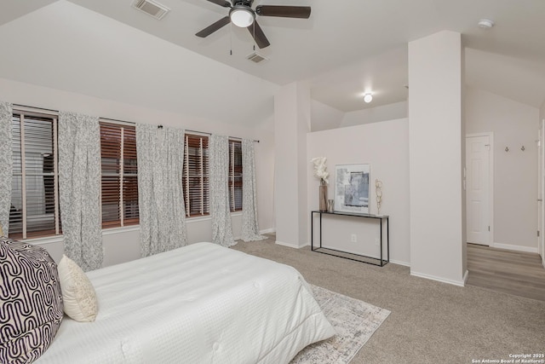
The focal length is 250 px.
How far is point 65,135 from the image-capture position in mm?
3336

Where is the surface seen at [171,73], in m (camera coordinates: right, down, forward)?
(-1.52, -1.63, 3.80)

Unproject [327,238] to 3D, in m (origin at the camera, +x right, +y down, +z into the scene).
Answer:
(1.04, 1.07, 4.77)

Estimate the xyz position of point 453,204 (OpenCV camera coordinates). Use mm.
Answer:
(2203, 270, 3062)

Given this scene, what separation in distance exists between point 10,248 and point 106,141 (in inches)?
122

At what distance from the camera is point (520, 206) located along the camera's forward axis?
439cm

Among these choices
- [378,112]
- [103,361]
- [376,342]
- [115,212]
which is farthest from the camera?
[378,112]

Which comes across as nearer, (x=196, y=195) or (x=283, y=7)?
(x=283, y=7)

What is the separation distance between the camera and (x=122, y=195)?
3.99 m

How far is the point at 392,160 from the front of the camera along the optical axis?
394 centimetres

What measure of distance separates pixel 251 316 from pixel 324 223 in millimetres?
3447

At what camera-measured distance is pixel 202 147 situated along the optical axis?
5023 millimetres

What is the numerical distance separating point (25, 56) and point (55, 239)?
2.20 m

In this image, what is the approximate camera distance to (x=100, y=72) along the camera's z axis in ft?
10.9

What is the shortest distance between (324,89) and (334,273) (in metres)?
3.53

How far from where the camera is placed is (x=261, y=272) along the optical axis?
75.1 inches

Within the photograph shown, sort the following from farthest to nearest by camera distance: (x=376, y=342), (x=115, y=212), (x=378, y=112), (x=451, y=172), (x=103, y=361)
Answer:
(x=378, y=112)
(x=115, y=212)
(x=451, y=172)
(x=376, y=342)
(x=103, y=361)

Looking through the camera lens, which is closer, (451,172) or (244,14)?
(244,14)

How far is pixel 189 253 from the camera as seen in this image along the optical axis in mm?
2412

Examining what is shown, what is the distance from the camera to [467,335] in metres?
2.09

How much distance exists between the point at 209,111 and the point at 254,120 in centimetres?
115

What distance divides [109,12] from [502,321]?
5.00 metres

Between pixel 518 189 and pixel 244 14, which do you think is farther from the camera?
pixel 518 189
